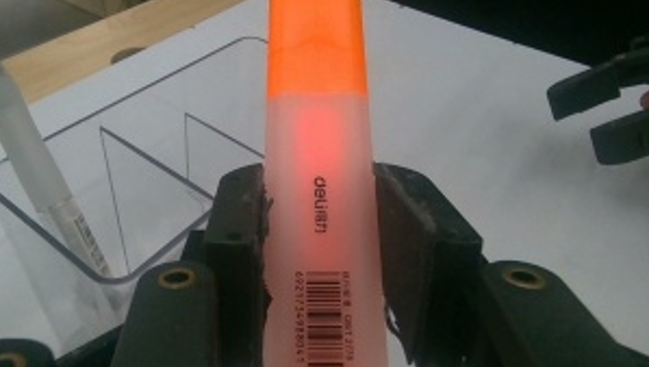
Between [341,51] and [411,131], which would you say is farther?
[411,131]

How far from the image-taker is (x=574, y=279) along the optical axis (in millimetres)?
278

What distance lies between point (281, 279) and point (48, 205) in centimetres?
9.0

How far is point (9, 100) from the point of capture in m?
0.123

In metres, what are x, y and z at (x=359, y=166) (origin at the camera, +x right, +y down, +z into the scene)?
(0.007, -0.003, 0.095)

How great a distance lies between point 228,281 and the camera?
0.076m

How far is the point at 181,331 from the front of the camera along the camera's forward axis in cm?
5.9

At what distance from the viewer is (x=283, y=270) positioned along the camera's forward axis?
0.283 ft

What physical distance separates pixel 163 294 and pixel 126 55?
0.409 meters

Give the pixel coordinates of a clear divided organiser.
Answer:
(137, 174)

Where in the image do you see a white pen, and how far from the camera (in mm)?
[16,142], 126 mm

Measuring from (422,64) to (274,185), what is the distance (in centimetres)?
38.9

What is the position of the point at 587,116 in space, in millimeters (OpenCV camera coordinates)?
(216, -55, 419)

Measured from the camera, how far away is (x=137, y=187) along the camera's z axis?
16.5 cm

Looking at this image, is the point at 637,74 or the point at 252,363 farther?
the point at 637,74

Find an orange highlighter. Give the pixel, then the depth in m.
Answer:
(317, 207), 0.090 m

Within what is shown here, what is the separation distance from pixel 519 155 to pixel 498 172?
32 mm

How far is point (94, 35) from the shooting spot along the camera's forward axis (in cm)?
43.5

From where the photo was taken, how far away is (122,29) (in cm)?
45.3

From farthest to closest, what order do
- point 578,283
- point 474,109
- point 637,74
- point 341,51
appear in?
point 474,109
point 637,74
point 578,283
point 341,51
